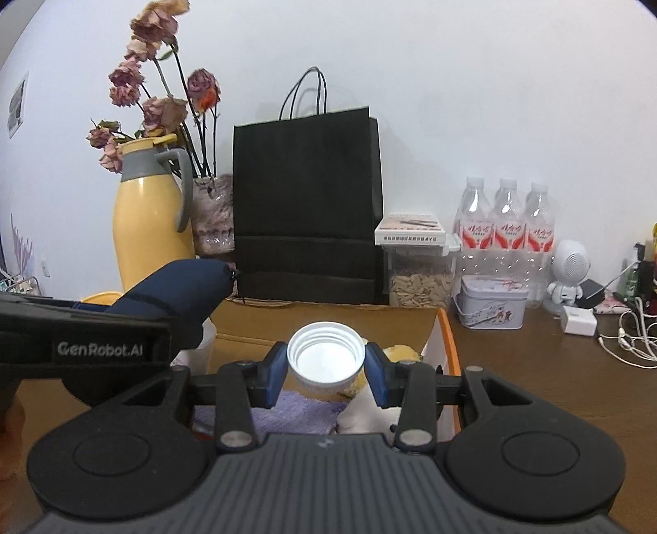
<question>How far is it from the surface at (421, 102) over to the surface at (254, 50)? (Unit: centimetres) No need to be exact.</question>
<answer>37</answer>
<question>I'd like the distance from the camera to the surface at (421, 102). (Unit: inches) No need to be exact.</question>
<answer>19</answer>
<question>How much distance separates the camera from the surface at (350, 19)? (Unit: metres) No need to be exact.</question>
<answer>0.45</answer>
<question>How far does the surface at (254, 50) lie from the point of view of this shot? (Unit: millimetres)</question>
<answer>518</answer>
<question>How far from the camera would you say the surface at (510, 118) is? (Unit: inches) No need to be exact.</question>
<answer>17</answer>
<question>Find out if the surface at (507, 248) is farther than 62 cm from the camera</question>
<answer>nope</answer>
